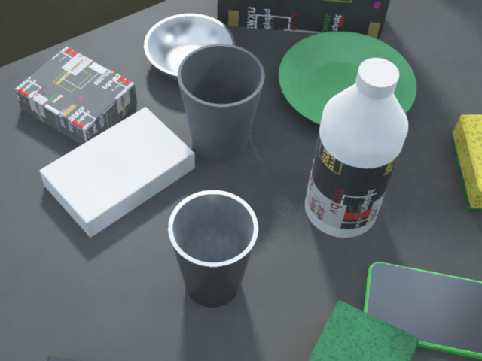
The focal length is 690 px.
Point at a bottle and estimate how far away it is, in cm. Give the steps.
Location: (356, 152)
Endpoints: (319, 133), (396, 161)
Size in pixels = sqrt((396 - 319)^2 + (161 - 133)^2) = 82 px
Real size: about 6.6 cm
Depth = focal length * real size / size in pixels = 690 * 6.6 / 82 = 55.5 cm
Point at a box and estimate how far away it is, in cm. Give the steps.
Location: (117, 171)
Endpoints: (62, 205), (172, 132)
Size in pixels = sqrt((172 - 62)^2 + (205 - 132)^2) = 132 px
Real size: about 12.5 cm
Depth = focal length * real size / size in pixels = 690 * 12.5 / 132 = 65.3 cm
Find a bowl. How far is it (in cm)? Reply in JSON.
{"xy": [182, 40], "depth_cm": 77.2}
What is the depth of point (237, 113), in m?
0.613
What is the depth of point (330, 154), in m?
0.556
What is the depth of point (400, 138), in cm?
54.1
